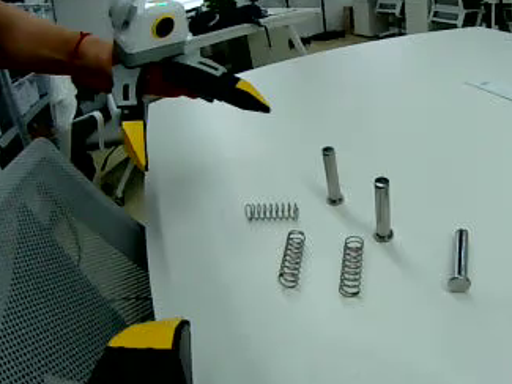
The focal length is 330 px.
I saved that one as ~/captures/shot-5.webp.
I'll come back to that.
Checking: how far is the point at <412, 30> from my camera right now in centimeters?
339.6
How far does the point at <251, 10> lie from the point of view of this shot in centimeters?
213.5
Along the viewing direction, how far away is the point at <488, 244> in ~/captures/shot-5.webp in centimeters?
22.4
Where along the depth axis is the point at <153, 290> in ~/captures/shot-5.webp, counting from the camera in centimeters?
29.3
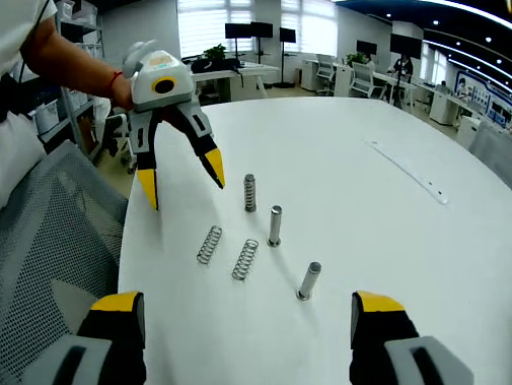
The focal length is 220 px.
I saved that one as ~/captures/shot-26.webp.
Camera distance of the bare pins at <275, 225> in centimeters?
25.0
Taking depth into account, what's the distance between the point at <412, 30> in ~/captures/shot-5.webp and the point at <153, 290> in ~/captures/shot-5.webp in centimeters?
420.3
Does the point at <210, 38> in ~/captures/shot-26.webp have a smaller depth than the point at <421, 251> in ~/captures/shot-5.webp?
No.
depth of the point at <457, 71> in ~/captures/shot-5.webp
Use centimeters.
56.6
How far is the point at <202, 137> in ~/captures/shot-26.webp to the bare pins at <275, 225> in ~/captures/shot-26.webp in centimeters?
14.2
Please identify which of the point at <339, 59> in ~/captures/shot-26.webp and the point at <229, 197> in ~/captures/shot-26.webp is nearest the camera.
point at <229, 197> in ~/captures/shot-26.webp
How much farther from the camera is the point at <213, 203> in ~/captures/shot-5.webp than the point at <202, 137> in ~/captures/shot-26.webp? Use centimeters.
12.1
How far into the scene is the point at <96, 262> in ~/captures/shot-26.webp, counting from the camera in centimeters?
24.3
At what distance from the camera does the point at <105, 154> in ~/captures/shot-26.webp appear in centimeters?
223.8
